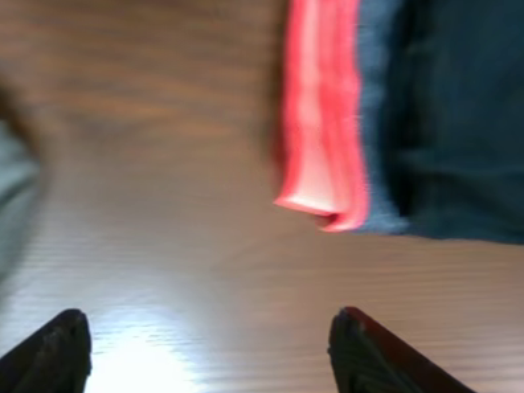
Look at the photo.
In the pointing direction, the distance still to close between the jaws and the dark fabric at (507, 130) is 19 centimetres.
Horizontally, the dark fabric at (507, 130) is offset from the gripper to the right.
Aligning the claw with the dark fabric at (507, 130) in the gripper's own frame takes 19 centimetres to the right and 2 centimetres down.
